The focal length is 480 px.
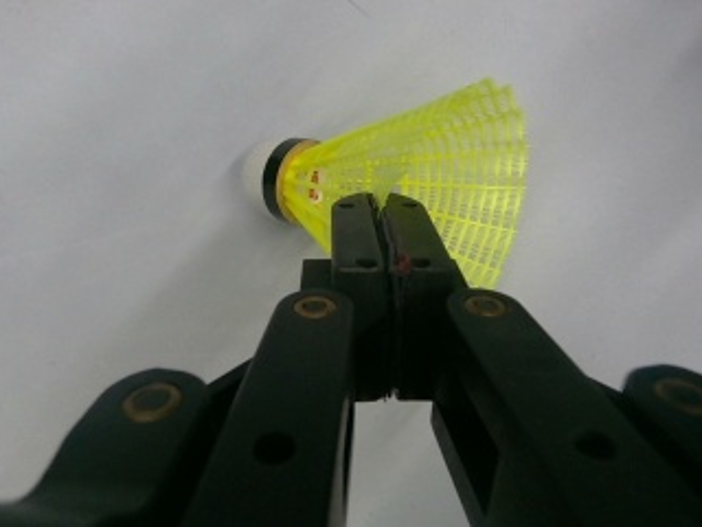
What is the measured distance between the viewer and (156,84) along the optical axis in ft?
0.524

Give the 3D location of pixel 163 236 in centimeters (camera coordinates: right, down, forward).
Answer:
(-6.3, -0.9, 16.1)

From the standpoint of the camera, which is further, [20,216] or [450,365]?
[20,216]

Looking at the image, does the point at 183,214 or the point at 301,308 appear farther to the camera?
the point at 183,214

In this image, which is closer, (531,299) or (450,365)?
(450,365)

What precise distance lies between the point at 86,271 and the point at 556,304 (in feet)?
0.540

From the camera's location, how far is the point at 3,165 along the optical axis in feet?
0.510

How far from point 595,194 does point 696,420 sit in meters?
0.137

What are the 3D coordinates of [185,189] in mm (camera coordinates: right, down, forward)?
(-56, -25, 161)

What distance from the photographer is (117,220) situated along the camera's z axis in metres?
0.159

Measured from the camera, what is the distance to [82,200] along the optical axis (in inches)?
6.22

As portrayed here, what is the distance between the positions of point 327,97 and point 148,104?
61 mm

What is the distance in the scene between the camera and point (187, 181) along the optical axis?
0.161m

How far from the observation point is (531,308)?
17.3cm

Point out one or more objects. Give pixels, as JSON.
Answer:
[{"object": "shuttlecock", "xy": [437, 174]}]

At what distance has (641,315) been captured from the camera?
0.582 ft

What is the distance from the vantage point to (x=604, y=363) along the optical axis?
0.578 feet

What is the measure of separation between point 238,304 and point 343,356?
10.4cm
